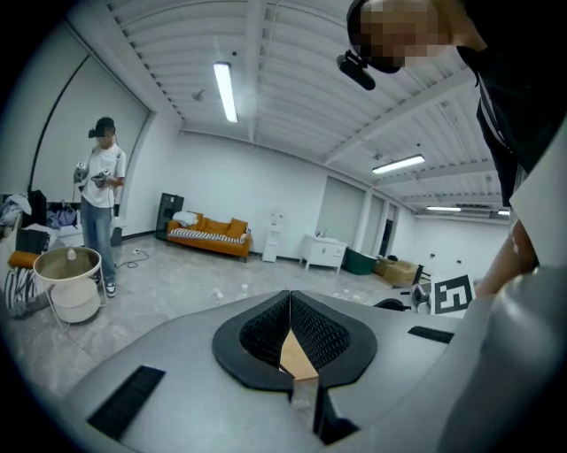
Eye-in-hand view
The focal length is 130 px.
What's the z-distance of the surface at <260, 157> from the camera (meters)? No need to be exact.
3.06 m
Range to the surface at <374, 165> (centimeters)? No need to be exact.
289 cm
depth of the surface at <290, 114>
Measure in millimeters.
1984 mm
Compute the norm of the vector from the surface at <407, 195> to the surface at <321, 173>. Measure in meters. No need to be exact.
3.35 m
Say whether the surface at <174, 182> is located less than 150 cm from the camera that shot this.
nope
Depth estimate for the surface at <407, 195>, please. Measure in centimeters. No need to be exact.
375 cm
